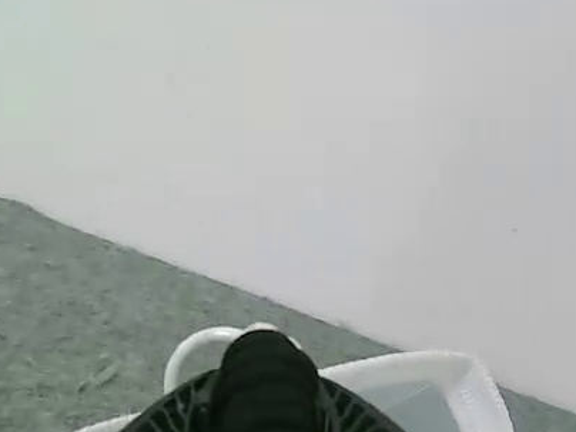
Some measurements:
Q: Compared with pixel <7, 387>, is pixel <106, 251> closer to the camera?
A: no
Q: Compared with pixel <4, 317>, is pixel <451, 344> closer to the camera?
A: no
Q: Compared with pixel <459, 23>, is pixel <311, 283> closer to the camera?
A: no
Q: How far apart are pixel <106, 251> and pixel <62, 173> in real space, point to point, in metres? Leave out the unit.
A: 0.075
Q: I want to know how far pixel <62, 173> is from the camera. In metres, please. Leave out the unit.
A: 0.546
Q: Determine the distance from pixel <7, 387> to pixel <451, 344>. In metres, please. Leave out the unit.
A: 0.322
